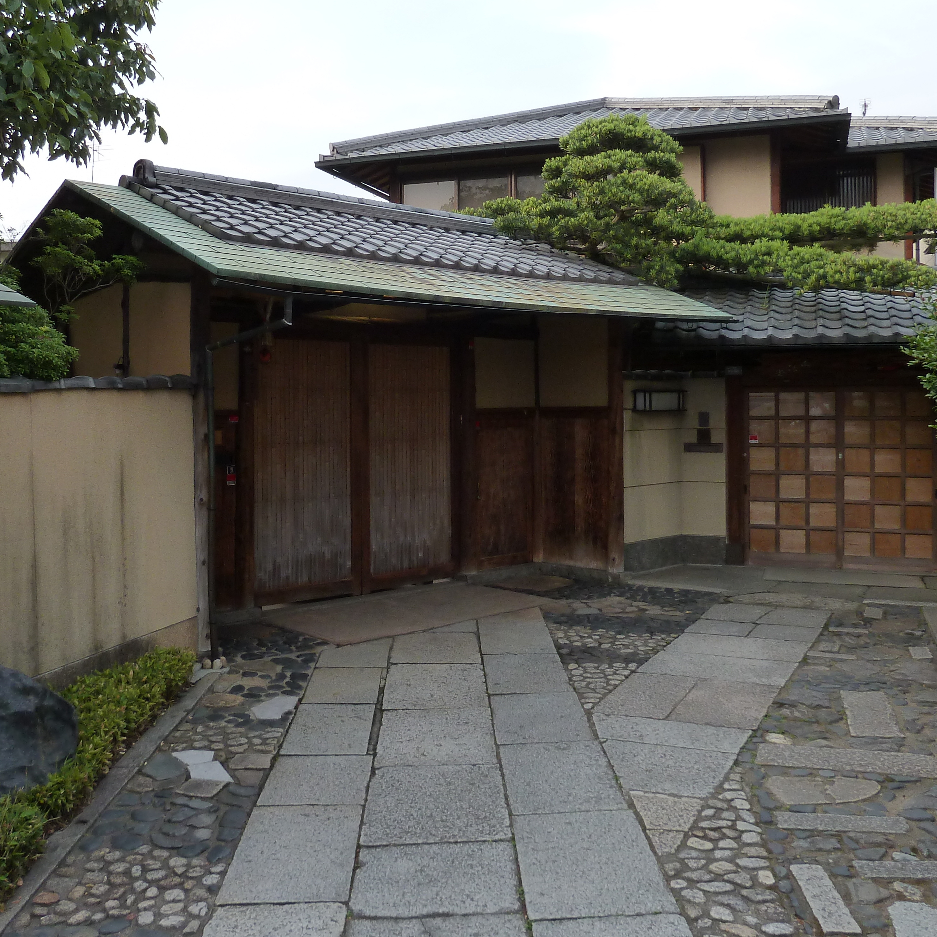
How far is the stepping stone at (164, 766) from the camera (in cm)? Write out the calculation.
Opposite edges: (143, 769), (185, 768)
Real size ≈ 25.7 cm
Size in the image = sqrt((185 - 143)^2 + (769 - 768)^2) = 42 px
Focal length ≈ 890 px
Depth = focal length * real size / size in the image = 890 * 25.7 / 42 = 544.6 cm
